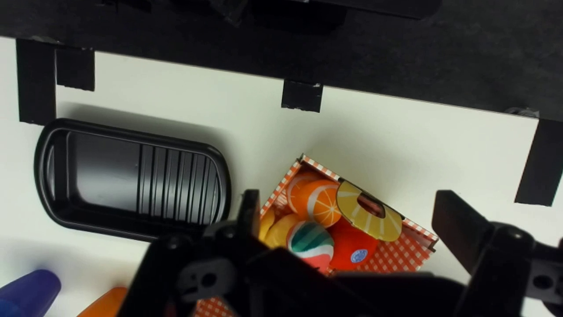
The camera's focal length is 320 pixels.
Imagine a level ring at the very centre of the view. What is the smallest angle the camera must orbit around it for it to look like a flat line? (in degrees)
73
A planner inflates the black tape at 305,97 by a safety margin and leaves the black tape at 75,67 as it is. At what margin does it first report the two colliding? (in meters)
0.239
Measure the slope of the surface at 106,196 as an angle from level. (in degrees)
1
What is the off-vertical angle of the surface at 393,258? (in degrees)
17
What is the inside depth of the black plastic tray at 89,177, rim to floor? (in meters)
0.029
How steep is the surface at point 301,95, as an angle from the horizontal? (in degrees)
1
